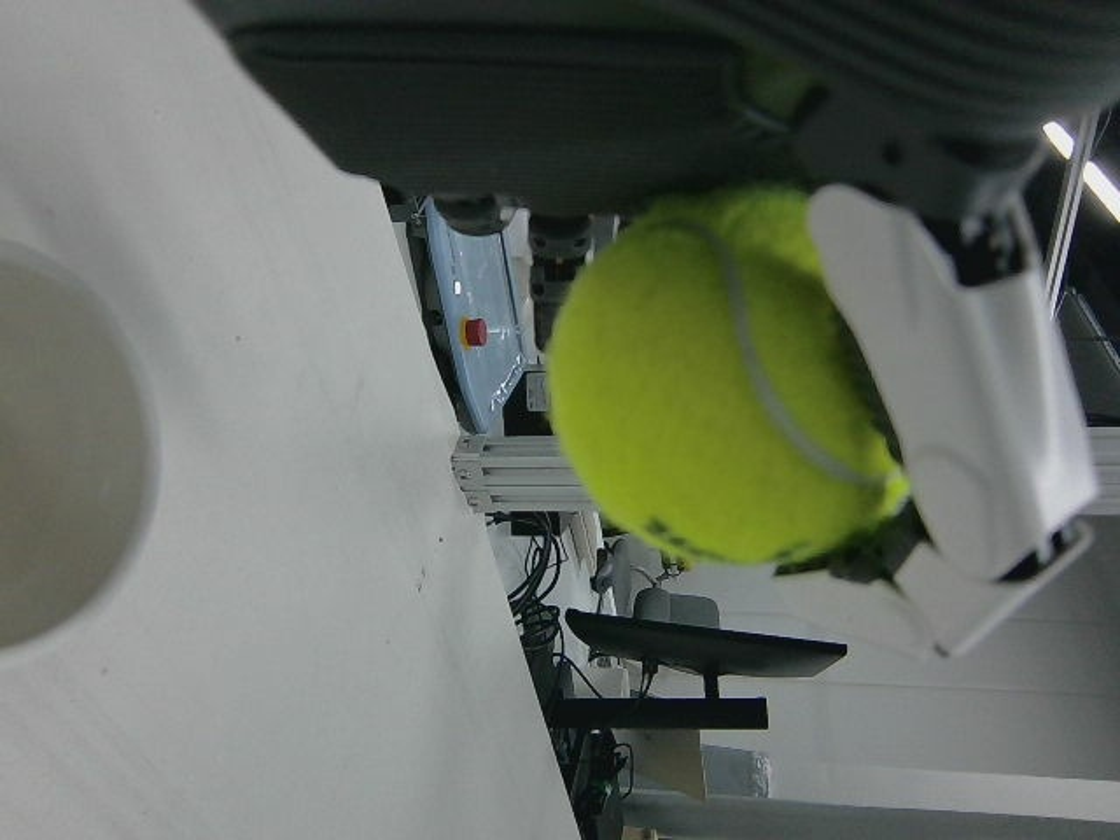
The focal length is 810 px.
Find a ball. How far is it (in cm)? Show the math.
Position in the image: (713, 420)
Endpoints: (644, 214), (767, 561)
Apparent span = √((767 − 644)² + (561 − 214)²) = 368 px
Physical span ≈ 5.6 cm
Depth = focal length × physical span / apparent span = 810 × 5.6 / 368 = 12.3 cm
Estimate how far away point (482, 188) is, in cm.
9.8
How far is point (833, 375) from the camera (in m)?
0.113
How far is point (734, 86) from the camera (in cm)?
7.8
